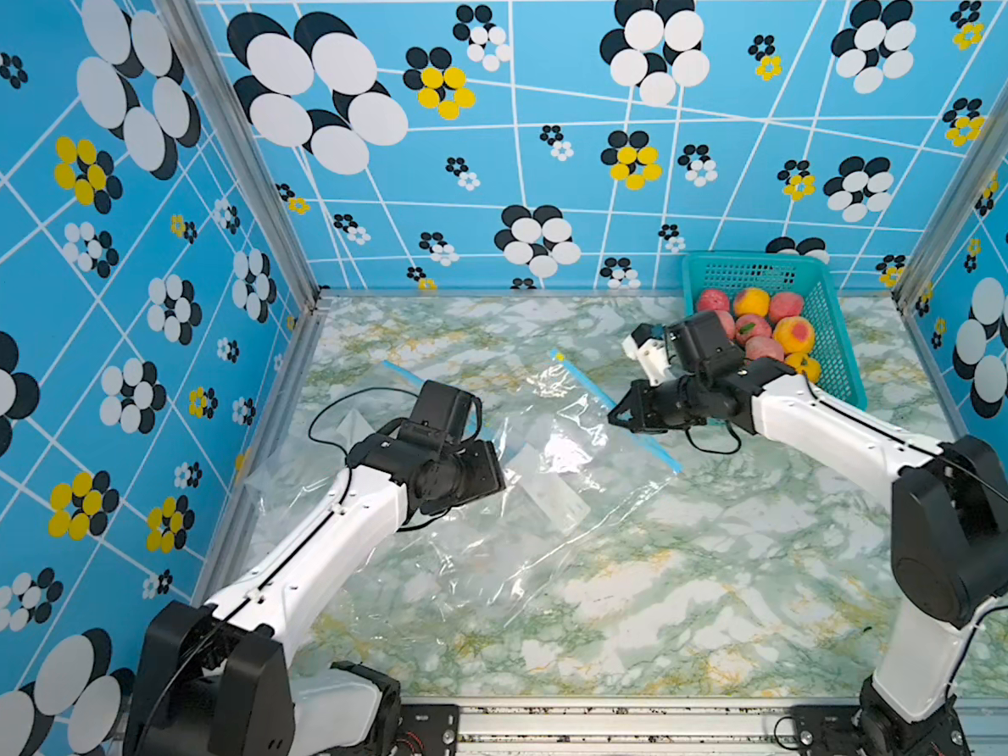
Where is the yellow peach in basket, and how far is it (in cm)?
(754, 301), 114.3 cm
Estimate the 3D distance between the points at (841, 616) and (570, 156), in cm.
80.4
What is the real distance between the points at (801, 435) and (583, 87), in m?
0.633
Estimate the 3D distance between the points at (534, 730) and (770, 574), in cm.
37.9
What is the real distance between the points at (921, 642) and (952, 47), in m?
0.808
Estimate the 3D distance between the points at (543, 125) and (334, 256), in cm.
48.7
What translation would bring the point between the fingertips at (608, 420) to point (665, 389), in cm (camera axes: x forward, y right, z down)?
-9.6, 6.6, -5.1
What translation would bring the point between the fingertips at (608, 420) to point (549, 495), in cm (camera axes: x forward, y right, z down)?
1.1, -8.4, 10.9
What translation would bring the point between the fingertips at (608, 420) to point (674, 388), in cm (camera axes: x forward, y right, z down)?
-10.7, 7.7, -5.3
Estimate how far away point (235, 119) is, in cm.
95.8
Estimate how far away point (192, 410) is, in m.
0.909
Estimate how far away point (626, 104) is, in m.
0.977
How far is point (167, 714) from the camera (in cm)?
41.4
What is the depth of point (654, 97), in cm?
97.4
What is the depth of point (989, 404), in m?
1.032
